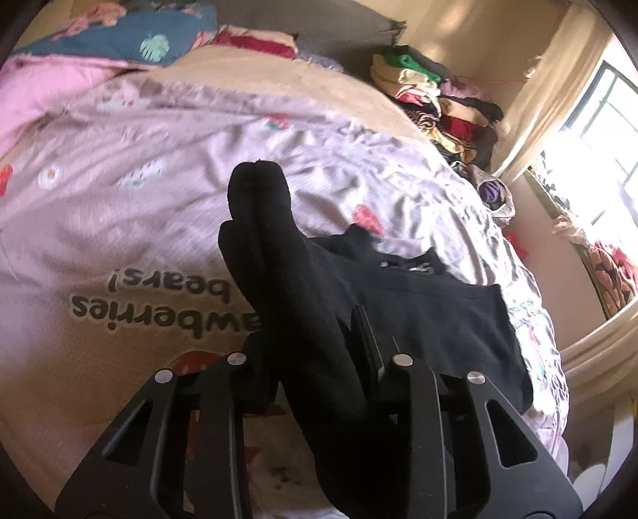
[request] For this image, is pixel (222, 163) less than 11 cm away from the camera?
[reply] No.
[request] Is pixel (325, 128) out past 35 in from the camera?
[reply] No.
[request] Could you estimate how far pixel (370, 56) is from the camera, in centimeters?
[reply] 134.1
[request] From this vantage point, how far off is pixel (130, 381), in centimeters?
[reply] 11.5
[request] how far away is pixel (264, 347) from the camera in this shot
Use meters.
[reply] 0.090
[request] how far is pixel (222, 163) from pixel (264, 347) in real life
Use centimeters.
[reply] 25.1
